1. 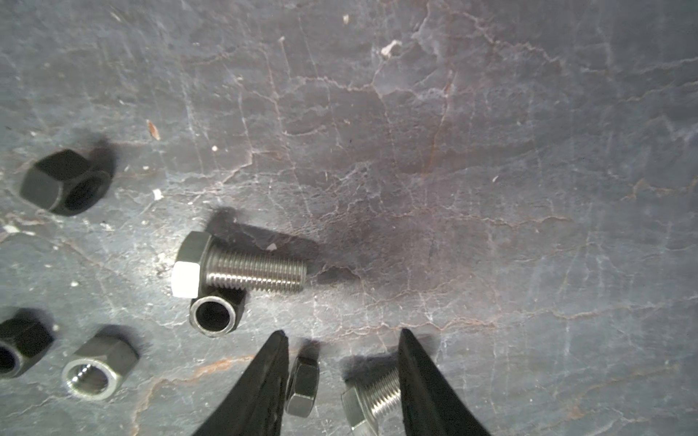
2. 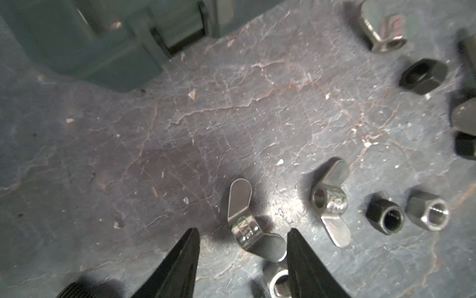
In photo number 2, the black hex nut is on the right.
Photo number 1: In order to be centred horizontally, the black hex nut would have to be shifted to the right.
